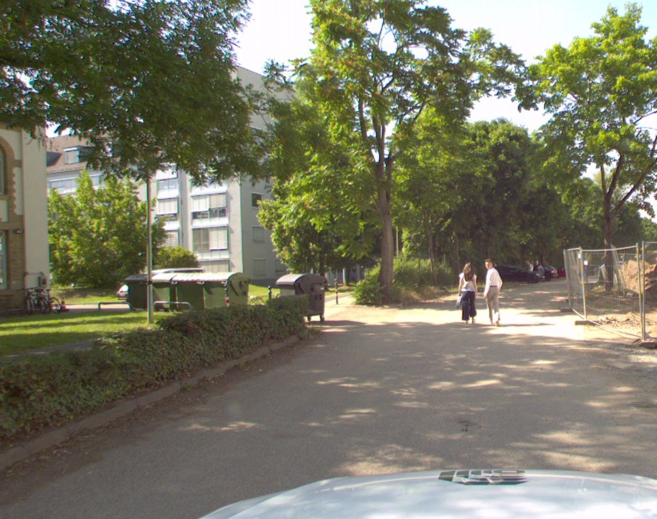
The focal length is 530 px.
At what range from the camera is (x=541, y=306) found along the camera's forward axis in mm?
17701

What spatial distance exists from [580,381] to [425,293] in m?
17.8

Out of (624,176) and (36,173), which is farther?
(36,173)

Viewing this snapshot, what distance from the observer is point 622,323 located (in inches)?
470

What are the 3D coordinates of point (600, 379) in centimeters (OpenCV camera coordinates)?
(362, 161, 641)

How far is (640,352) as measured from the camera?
27.3 ft

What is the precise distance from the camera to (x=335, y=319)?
16905 millimetres

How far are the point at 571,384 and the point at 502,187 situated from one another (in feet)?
84.7

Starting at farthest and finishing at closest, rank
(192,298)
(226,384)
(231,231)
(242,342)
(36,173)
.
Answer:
1. (231,231)
2. (36,173)
3. (192,298)
4. (242,342)
5. (226,384)

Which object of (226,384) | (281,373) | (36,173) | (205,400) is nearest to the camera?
(205,400)

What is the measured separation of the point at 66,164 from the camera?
220ft

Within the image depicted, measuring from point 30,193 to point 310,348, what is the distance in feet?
60.9

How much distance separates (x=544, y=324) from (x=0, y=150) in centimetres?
2200

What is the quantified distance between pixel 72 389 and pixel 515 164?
2790cm

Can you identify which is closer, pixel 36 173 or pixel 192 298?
pixel 192 298

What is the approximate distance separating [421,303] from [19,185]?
53.8 ft

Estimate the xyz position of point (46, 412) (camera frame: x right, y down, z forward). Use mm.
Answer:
(-2340, 1337, 5480)

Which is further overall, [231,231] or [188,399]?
[231,231]

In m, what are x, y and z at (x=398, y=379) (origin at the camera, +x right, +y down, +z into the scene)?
(1.02, 1.66, 7.37)

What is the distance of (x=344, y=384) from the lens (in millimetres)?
7268

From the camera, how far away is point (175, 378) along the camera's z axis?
24.6 feet

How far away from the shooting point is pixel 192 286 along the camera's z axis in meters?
19.5

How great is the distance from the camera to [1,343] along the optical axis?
12.4m
